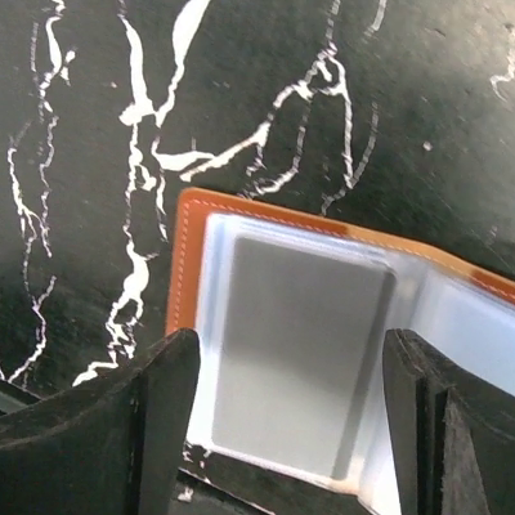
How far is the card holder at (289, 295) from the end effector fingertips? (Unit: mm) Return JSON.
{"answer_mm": 28}
